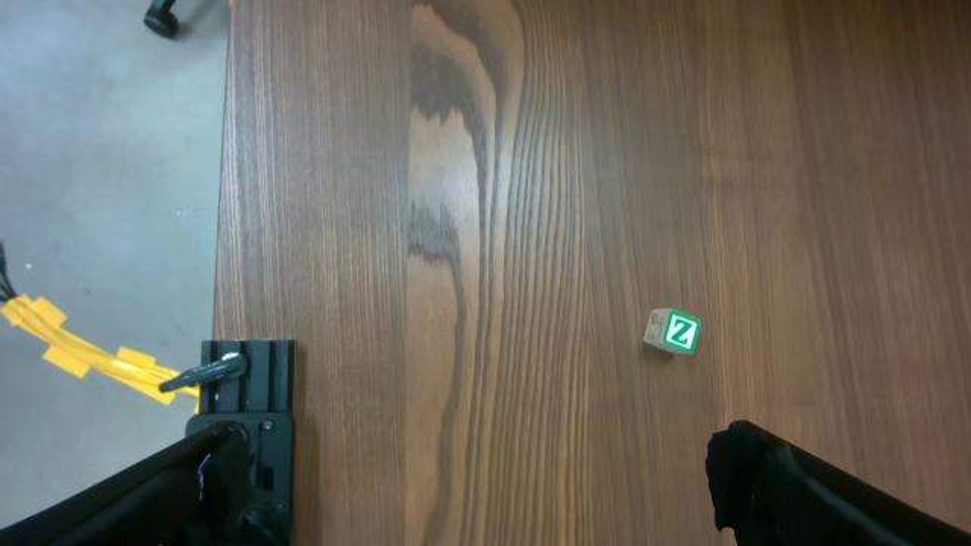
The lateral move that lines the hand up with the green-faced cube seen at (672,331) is 15.1 centimeters right.
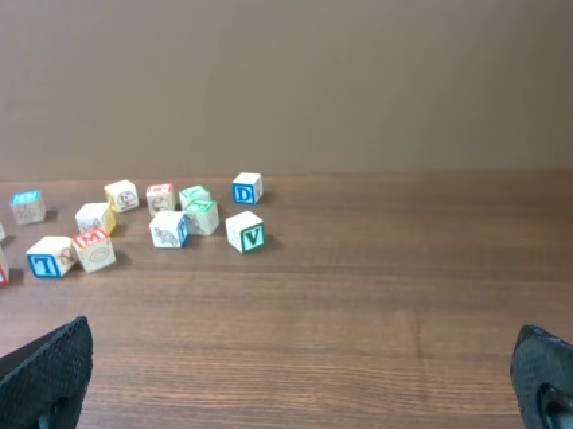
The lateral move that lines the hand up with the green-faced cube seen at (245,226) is 6.1 centimeters left.
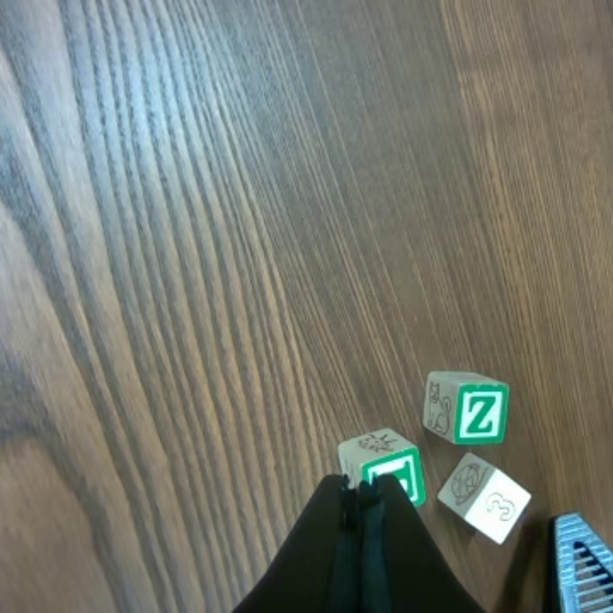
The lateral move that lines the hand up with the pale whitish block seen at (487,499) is 6.2 centimeters right.
